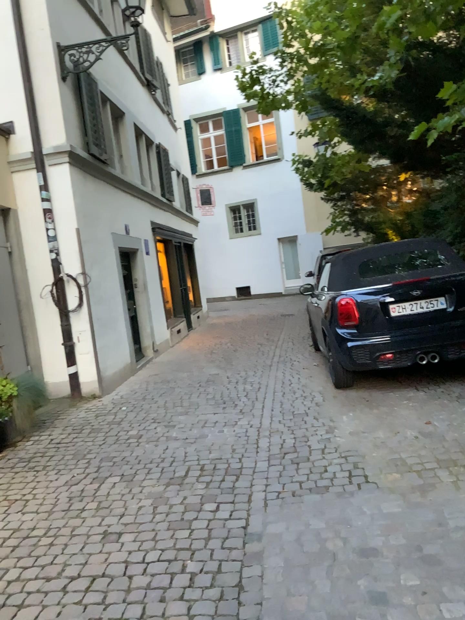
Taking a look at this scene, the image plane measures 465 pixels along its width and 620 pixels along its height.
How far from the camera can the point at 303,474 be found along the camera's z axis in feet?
10.9

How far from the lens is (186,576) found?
238 centimetres

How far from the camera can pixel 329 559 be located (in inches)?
92.2

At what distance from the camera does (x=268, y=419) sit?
459 cm

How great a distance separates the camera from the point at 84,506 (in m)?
3.20

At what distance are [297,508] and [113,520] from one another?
105cm

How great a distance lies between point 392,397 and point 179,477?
7.10 feet

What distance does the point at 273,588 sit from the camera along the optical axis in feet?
7.23

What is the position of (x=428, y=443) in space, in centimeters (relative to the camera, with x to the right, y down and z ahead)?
(134, 95, 352)

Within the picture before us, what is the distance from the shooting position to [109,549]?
2.66 m

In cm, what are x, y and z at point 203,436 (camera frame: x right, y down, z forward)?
(-23, 111, 433)

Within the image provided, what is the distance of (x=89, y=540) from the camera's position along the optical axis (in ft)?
9.12

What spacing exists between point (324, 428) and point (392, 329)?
1367 millimetres

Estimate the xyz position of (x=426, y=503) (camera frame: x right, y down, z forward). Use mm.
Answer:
(1026, 1057, 2729)

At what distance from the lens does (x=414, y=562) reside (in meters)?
2.24
